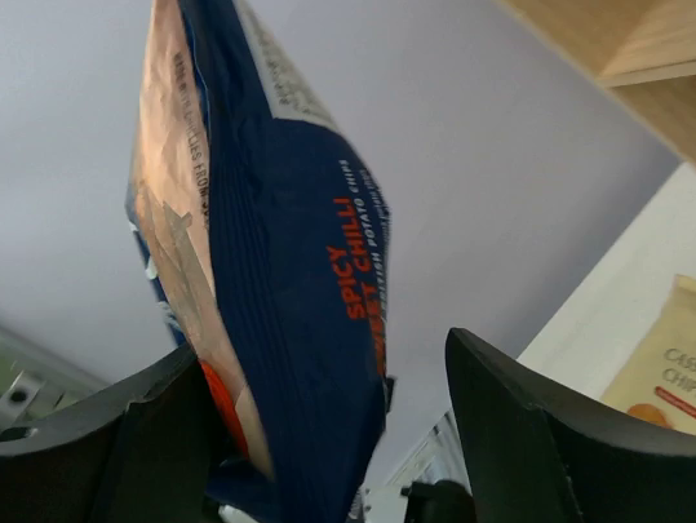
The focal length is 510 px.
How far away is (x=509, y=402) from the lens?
0.091m

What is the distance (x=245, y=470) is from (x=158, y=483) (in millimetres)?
29

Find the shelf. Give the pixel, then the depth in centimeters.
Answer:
(626,29), 50.8 centimeters

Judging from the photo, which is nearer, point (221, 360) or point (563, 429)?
point (563, 429)

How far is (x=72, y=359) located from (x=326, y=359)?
0.780 m

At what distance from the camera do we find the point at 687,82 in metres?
0.527

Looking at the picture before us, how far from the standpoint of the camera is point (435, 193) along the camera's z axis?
0.706 metres

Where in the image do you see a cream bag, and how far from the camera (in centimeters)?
(686, 369), 42.6 centimeters

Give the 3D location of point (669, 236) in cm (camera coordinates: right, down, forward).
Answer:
(39.1, -3.0, 61.4)

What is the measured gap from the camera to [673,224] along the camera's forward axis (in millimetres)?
620

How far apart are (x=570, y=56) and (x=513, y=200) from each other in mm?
238

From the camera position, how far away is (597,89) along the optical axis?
681 mm

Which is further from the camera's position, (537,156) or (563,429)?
(537,156)

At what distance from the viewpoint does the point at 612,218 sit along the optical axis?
735mm

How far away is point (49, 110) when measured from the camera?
2.158 ft

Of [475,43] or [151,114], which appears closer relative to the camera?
[151,114]

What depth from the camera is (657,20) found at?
0.478 metres

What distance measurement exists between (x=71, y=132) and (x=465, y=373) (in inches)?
27.63

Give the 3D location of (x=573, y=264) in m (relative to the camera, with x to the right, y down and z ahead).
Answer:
(0.336, 0.004, 0.752)
